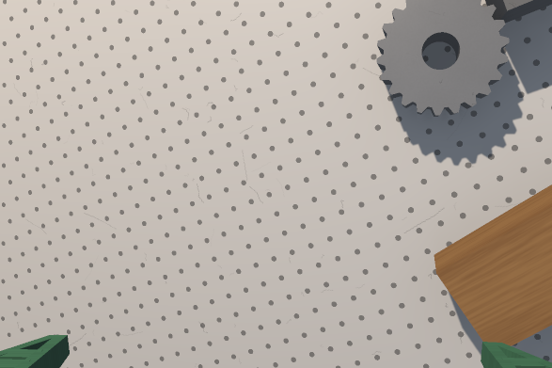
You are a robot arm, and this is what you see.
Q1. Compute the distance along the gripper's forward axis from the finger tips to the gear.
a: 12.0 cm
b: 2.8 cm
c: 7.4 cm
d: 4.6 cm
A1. a

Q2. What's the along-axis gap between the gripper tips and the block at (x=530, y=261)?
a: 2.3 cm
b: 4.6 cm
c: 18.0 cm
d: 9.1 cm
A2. d

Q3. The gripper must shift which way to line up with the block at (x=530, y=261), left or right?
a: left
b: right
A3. b

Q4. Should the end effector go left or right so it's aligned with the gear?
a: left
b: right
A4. b

